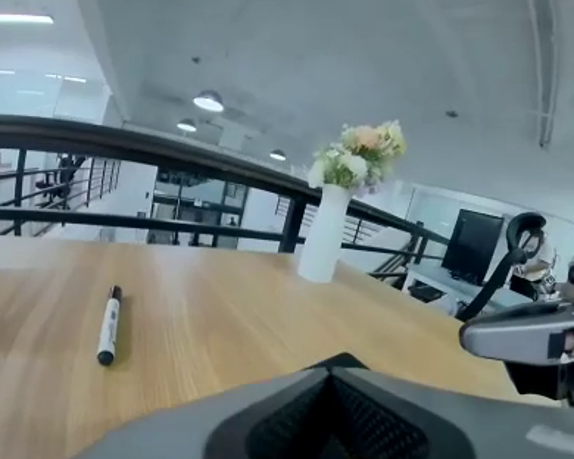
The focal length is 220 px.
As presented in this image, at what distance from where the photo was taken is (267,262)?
607mm

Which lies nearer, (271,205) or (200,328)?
(200,328)

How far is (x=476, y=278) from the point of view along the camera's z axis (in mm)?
1110

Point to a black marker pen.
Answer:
(109, 327)

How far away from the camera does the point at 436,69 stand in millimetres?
2478

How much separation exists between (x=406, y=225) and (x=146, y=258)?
1.459 meters

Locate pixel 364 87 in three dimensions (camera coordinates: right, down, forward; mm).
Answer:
(1275, -2582, 3537)

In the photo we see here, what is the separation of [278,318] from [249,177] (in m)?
0.531

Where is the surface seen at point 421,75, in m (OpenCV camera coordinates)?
(1.931, -2.452, 2.728)

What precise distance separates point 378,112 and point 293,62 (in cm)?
192.7

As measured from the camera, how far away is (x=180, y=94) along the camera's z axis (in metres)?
4.747

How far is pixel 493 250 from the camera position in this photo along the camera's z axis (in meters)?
1.059

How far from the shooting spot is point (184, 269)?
1.422 feet

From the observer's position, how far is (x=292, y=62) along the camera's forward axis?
339.8cm

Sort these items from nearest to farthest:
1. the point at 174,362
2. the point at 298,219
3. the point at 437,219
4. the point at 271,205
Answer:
the point at 174,362
the point at 298,219
the point at 437,219
the point at 271,205

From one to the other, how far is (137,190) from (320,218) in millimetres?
6574

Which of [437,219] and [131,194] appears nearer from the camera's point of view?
[437,219]

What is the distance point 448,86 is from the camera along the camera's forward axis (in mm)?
2650
